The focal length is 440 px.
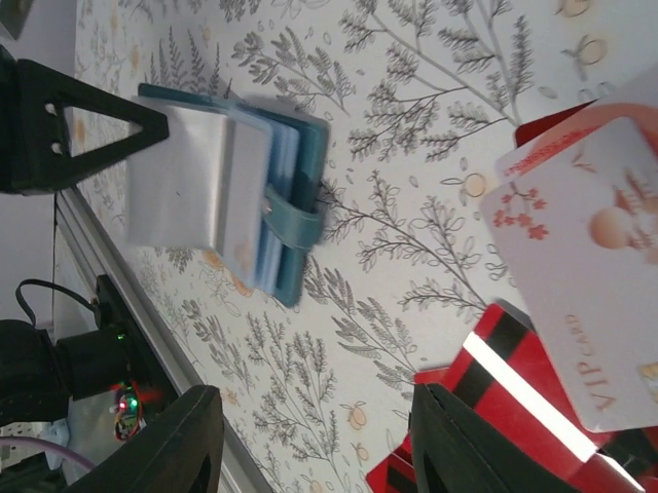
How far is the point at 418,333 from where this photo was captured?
0.646 ft

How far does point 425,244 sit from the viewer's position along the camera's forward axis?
190mm

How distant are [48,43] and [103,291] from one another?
303 millimetres

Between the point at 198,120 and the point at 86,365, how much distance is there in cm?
27.4

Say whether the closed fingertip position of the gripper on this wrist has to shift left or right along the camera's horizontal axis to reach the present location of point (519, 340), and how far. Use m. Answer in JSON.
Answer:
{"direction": "right", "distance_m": 0.070}

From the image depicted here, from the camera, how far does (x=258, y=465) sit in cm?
31.1

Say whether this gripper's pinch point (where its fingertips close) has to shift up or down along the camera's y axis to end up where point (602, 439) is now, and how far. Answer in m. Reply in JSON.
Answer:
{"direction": "down", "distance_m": 0.027}

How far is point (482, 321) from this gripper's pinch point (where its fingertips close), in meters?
0.098

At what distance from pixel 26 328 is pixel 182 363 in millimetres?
147

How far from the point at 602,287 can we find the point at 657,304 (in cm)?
1.4

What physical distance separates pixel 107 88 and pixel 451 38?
38.6 centimetres

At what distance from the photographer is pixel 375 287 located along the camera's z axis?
21.2 centimetres

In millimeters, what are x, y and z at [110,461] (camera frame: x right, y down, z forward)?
(-31, 30, 60)

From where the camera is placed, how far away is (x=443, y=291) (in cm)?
18.5

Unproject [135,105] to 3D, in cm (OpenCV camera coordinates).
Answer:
(-11.4, -8.3, 25.4)

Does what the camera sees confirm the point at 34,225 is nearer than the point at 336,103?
No

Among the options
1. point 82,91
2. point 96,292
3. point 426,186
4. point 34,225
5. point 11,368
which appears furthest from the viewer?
point 34,225

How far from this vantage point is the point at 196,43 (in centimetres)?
30.3

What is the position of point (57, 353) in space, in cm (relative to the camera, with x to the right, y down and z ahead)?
(-25.1, 9.9, 39.4)

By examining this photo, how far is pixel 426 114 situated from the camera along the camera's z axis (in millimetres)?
182

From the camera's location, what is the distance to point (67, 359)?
1.295 ft

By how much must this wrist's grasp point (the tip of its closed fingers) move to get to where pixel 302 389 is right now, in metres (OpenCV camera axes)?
(-0.014, 0.051, 0.167)

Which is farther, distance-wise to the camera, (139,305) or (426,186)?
(139,305)

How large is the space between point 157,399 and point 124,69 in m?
0.308

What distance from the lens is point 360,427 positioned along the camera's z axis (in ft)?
0.757

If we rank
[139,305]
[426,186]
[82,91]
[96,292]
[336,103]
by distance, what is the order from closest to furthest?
1. [426,186]
2. [336,103]
3. [82,91]
4. [139,305]
5. [96,292]

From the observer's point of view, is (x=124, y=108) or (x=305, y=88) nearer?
(x=305, y=88)
